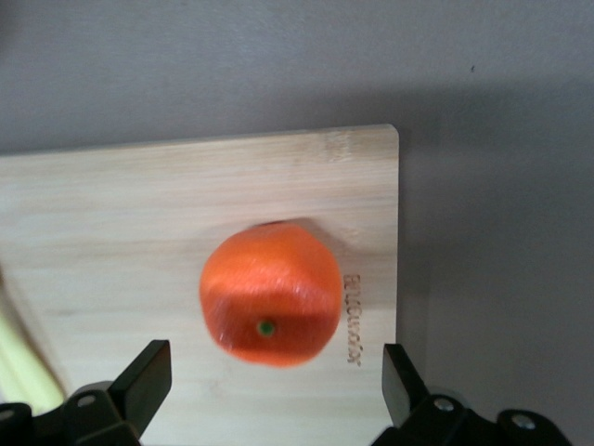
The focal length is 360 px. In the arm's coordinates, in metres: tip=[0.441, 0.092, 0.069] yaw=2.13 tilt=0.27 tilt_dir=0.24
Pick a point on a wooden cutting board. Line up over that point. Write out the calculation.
Wooden cutting board: pixel (109, 229)
Where the gripper would land: (280, 349)
Gap right in the picture ~ -0.112 m
Gap up in the picture ~ 0.040 m
Picture right, in the arm's axes = (cos(yaw), sin(yaw)) = (cos(2.13), sin(2.13)) = (-0.531, 0.848)
Picture up, in the arm's axes = (-sin(yaw), cos(yaw)) = (-0.848, -0.531)
Move = gap right * picture right + gap up * picture up = -0.112 * (-0.531, 0.848) + 0.040 * (-0.848, -0.531) = (0.026, -0.116) m
Target = tip + move = (0.441, 0.092) + (0.026, -0.116) = (0.467, -0.024) m
Length of the move = sqrt(0.026**2 + (-0.116)**2) = 0.119 m
Lined up before moving (within 0.02 m)? 0.119 >= 0.02, so no
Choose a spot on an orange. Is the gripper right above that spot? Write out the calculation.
Orange: pixel (271, 282)
Where the gripper would land: (280, 349)
Gap right in the picture ~ -0.004 m
Gap up in the picture ~ 0.035 m
Picture right, in the arm's axes = (cos(yaw), sin(yaw)) = (cos(2.13), sin(2.13)) = (-0.531, 0.848)
Picture up, in the arm's axes = (-sin(yaw), cos(yaw)) = (-0.848, -0.531)
Move = gap right * picture right + gap up * picture up = -0.004 * (-0.531, 0.848) + 0.035 * (-0.848, -0.531) = (-0.028, -0.022) m
Target = tip + move = (0.441, 0.092) + (-0.028, -0.022) = (0.413, 0.070) m
Length of the move = sqrt((-0.028)**2 + (-0.022)**2) = 0.036 m
Lined up (within 0.02 m)? 0.036 >= 0.02, so no
